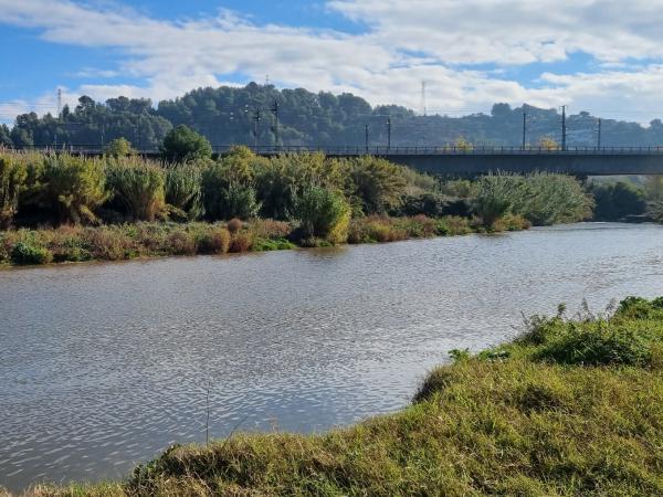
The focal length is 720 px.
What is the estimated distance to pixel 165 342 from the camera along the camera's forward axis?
13688 millimetres

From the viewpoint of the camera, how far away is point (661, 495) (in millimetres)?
5621

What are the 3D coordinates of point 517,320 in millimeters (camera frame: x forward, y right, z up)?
(15625, 4066, -1581)

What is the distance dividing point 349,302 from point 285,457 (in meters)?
11.8

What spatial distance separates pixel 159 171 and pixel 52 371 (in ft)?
78.8

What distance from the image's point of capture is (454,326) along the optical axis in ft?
49.3

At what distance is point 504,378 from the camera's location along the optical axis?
28.8 feet

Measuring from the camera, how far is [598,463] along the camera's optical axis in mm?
6160

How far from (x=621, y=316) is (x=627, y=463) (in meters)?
7.50

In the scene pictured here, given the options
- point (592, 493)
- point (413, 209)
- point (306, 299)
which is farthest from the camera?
point (413, 209)

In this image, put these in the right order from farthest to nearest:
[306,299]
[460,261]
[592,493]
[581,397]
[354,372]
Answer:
[460,261] > [306,299] > [354,372] > [581,397] > [592,493]

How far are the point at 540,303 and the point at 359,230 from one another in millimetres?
19743

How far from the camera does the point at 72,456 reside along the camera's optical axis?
805 centimetres

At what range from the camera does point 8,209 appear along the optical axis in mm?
28484

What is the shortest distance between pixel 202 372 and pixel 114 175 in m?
24.1

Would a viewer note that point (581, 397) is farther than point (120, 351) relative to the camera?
No

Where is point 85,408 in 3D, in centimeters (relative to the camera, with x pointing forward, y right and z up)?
(977, -336, -218)

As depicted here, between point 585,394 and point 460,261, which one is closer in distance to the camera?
point 585,394

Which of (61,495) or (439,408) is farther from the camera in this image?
(439,408)

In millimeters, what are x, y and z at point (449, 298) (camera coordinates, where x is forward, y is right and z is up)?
(18766, 3086, -1319)

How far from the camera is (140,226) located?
1193 inches

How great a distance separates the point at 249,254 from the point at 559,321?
1905cm

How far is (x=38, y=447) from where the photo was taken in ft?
27.3
